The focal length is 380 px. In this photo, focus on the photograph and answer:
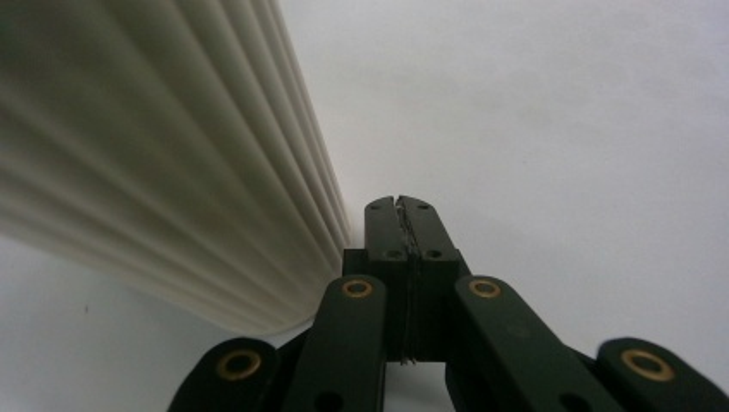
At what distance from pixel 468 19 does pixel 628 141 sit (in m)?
0.081

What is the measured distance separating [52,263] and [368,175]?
0.115m

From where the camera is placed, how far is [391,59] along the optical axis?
0.155 meters

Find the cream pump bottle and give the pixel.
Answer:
[162,163]

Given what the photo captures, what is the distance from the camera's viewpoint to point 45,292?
0.411ft

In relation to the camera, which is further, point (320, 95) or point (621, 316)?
point (320, 95)

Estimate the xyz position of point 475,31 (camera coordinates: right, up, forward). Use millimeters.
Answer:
(47, 73, 157)

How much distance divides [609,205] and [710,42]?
3.36 inches

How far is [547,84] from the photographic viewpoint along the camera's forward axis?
5.52 inches

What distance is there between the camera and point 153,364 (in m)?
0.111

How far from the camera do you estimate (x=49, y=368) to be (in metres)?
0.114

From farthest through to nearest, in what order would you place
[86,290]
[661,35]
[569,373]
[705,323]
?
[661,35], [86,290], [705,323], [569,373]

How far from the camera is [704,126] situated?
12.6cm

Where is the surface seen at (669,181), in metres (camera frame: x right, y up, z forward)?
(0.098, 0.008, 0.118)

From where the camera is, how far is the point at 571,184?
0.400ft

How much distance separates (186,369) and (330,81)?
0.379 feet

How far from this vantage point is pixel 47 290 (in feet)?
0.411
